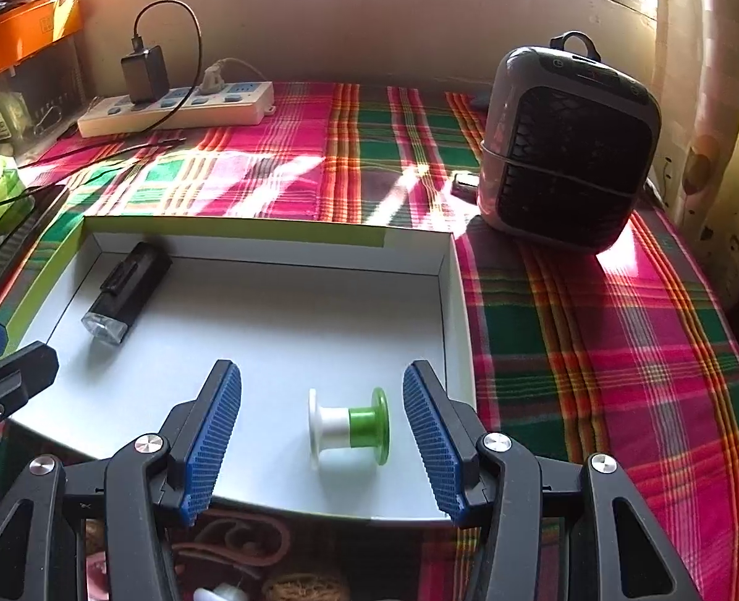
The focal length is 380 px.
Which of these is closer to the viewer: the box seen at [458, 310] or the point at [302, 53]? The box seen at [458, 310] is nearer the lens.
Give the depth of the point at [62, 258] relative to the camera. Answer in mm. It's 181 millimeters away.
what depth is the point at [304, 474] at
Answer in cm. 15.2 centimeters or so.
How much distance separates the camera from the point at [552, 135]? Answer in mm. The camera is 190 millimeters from the point at [552, 135].
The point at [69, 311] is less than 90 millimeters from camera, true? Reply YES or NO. NO
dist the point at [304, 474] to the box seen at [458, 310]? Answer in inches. Just about 4.1 inches.
